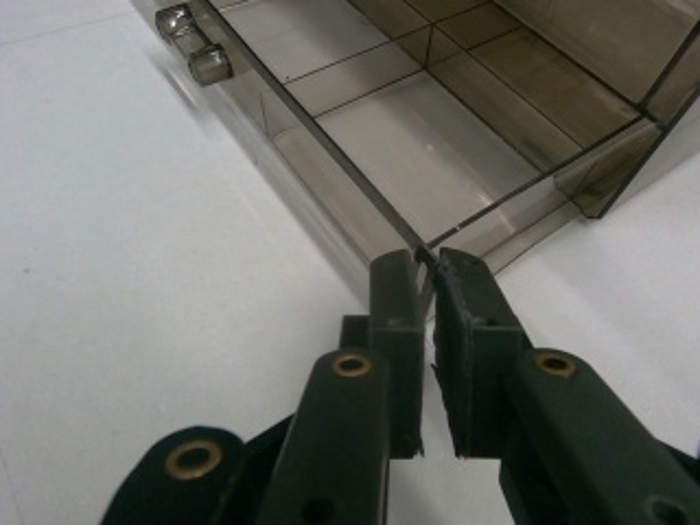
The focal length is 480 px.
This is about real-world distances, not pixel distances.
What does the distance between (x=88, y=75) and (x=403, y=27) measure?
115 millimetres

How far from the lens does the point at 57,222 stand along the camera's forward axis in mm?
135

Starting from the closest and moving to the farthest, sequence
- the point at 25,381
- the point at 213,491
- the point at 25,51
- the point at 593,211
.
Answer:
the point at 213,491
the point at 25,381
the point at 593,211
the point at 25,51

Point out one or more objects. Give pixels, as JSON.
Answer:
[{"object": "small knob", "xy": [200, 60]}]

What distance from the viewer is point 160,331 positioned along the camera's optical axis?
0.391 feet

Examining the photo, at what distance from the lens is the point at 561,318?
125 millimetres

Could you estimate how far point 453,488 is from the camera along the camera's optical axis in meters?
0.102

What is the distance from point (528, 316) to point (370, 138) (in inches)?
3.02

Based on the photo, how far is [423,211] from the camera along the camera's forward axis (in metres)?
0.143

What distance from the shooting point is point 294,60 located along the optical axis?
7.02 inches

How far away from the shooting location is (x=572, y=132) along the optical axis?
0.506 ft

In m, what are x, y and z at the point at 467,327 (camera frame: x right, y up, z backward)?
(0.018, -0.010, -0.070)

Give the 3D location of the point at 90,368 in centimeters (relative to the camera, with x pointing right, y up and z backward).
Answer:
(-6.0, -2.5, -11.4)

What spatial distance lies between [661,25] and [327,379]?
108 millimetres

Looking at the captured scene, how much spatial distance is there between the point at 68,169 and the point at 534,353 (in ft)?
0.459

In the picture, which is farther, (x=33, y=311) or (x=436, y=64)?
(x=436, y=64)

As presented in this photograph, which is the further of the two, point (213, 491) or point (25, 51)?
point (25, 51)

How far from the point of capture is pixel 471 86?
170 mm
